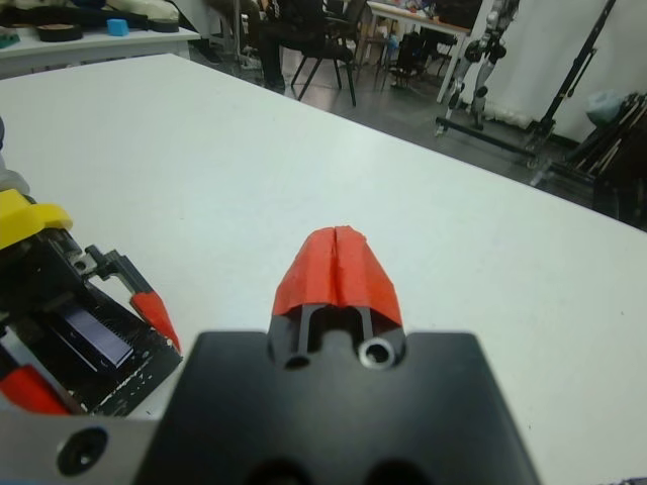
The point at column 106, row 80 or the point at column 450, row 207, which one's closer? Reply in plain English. The point at column 450, row 207 is nearer.
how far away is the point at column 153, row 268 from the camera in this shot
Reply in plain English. Estimated at 10.6 inches.
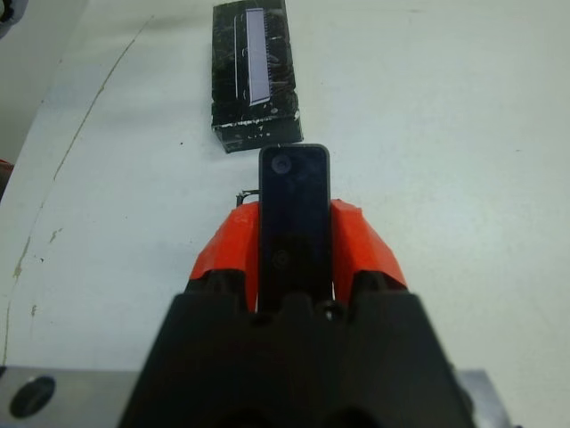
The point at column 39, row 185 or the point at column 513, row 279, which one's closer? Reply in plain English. The point at column 513, row 279 is nearer.
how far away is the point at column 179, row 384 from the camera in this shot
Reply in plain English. Estimated at 1.7 inches.
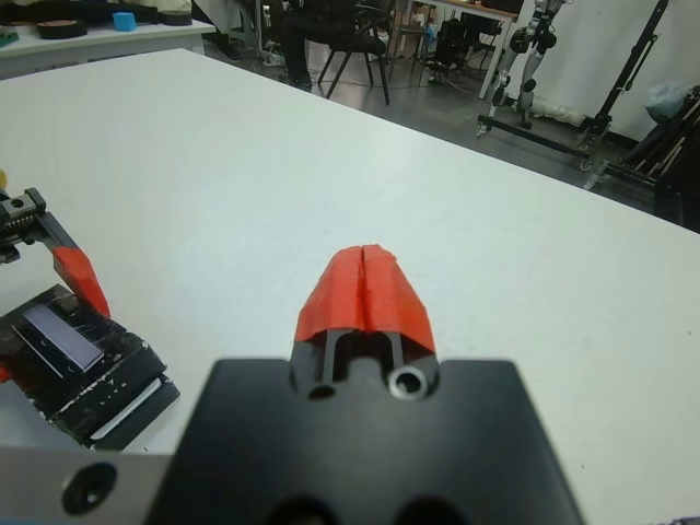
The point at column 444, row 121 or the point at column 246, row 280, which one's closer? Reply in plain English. The point at column 246, row 280 is nearer.
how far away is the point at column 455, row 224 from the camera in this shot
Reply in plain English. Estimated at 15.2 inches.
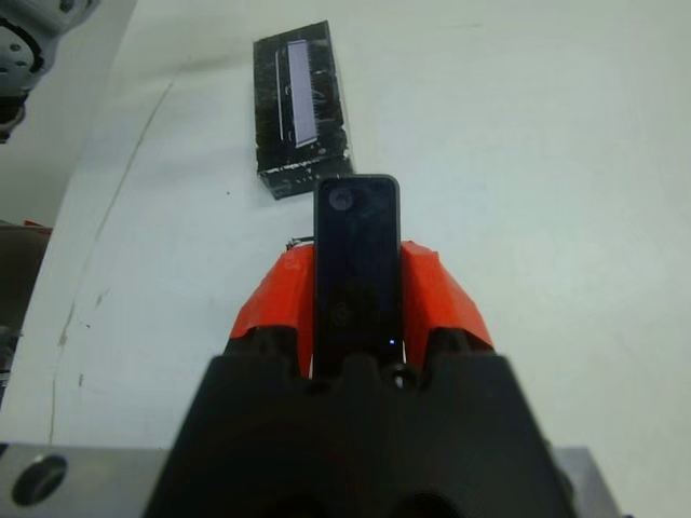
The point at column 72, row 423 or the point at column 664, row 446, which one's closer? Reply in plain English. The point at column 664, row 446 is nearer.
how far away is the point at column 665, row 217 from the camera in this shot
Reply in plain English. Estimated at 6.1 inches.
